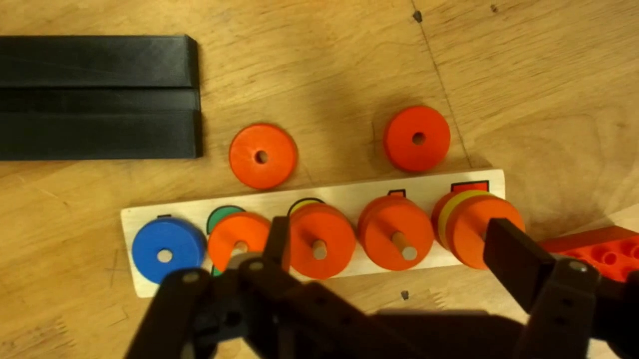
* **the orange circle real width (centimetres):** 4
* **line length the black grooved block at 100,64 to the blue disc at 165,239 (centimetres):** 10
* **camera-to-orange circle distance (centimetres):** 19
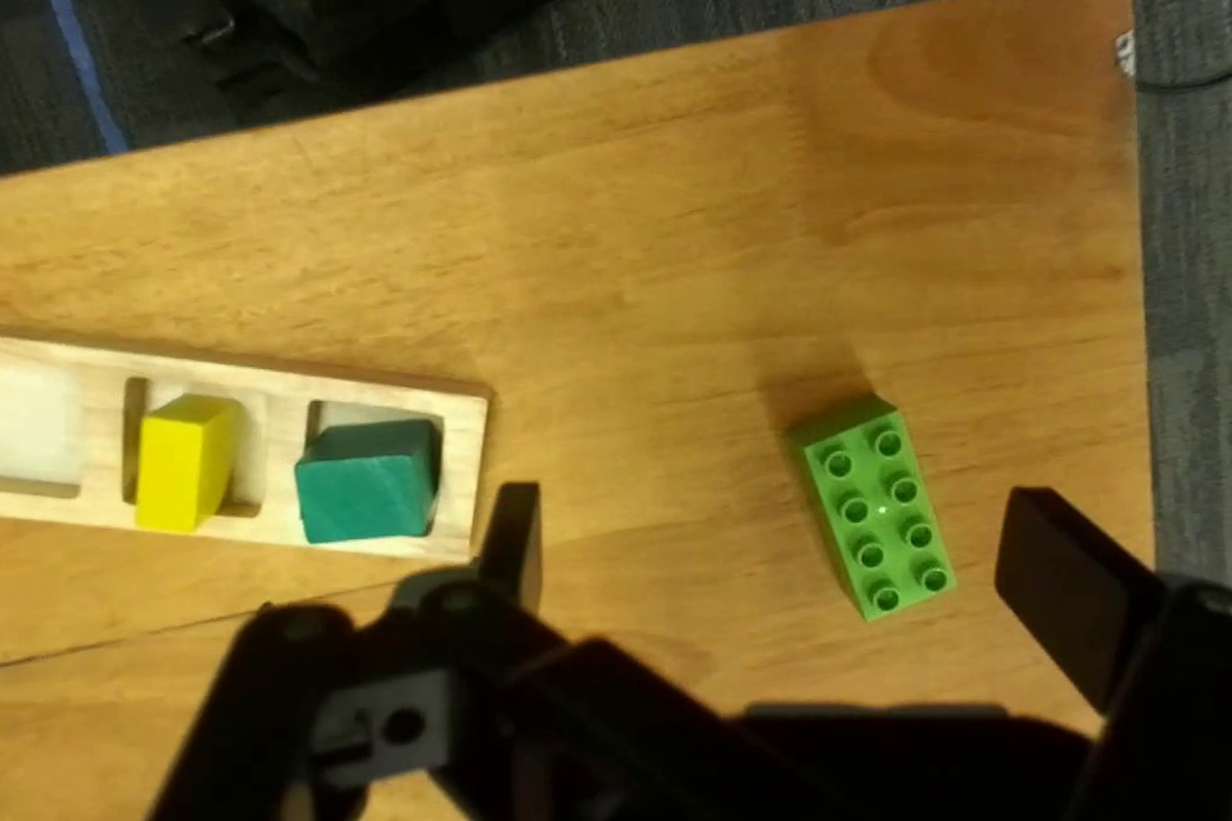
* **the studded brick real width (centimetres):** 3
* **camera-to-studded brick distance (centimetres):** 26
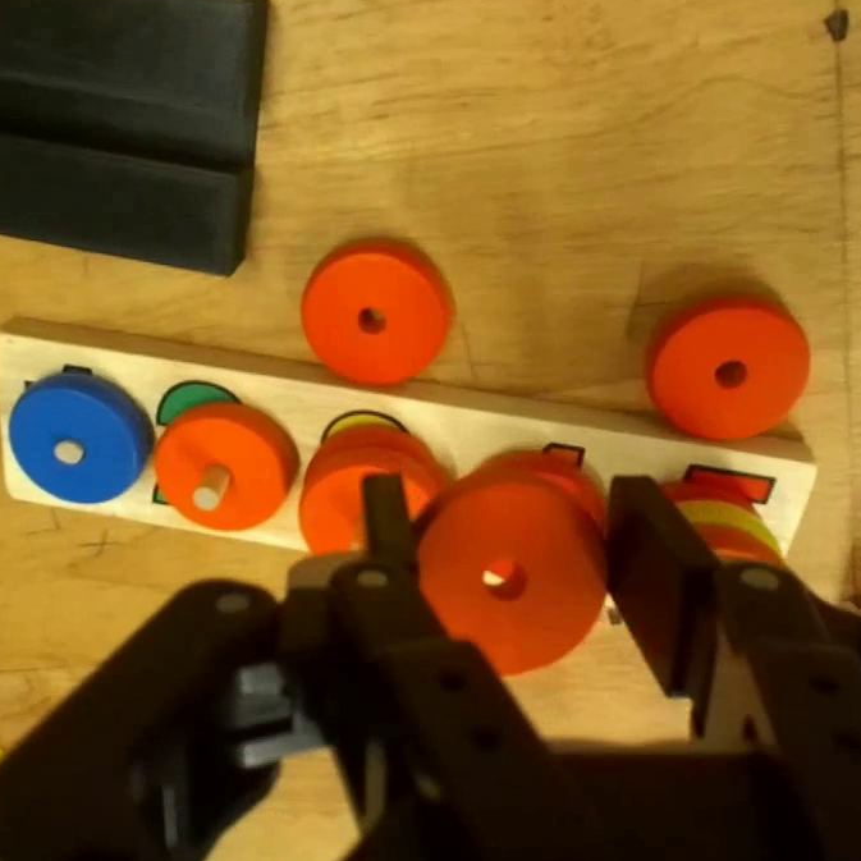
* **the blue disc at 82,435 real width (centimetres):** 4
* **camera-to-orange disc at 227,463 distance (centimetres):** 24
